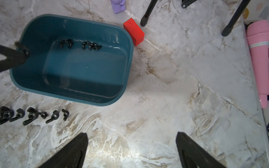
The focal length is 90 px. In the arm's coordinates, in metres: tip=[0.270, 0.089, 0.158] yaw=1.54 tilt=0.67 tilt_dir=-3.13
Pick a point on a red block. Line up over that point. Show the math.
Red block: pixel (134, 31)
Going straight down, the gripper lands at: (134, 117)
Offset right in the picture ≈ -0.002 m
Offset up in the picture ≈ 0.204 m
Picture right, in the arm's axes = (cos(yaw), sin(yaw)) = (cos(1.54), sin(1.54)) = (0.031, 1.000)
Picture up, in the arm's axes = (-sin(yaw), cos(yaw)) = (-1.000, 0.031)
Move = offset right · picture right + offset up · picture up = -0.002 · (0.031, 1.000) + 0.204 · (-1.000, 0.031) = (-0.204, 0.004) m
New position = tip + move = (0.270, 0.089) + (-0.204, 0.004) = (0.066, 0.093) m
Length of the move = √((-0.204)² + 0.004²) = 0.204 m
Lined up before the move (within 0.02 m)? 0.204 ≥ 0.02, so no
